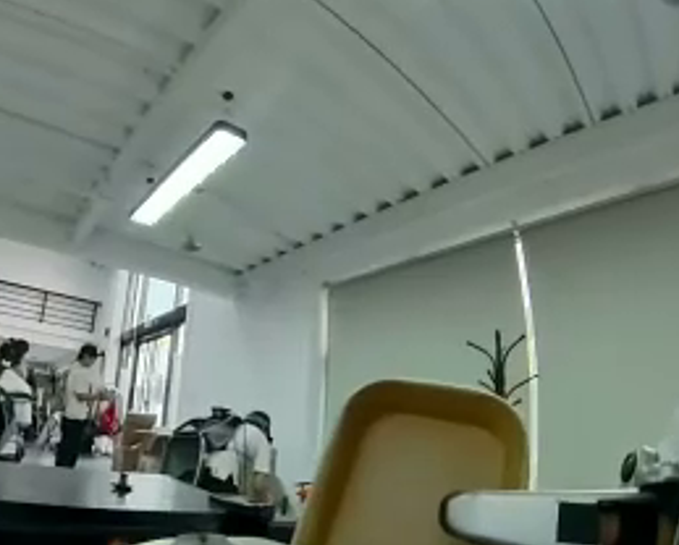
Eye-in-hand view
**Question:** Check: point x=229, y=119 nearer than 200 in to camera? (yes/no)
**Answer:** Yes

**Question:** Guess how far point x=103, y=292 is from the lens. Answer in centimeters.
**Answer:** I'd estimate 472.7 cm.

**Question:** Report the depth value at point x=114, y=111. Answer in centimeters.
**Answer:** Looks like 202.6 cm.

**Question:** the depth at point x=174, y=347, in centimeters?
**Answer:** Around 461.7 cm.

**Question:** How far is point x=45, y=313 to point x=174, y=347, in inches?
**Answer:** Straight line: 70.7 in.

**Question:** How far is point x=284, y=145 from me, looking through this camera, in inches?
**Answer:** Somewhere near 98.9 in.

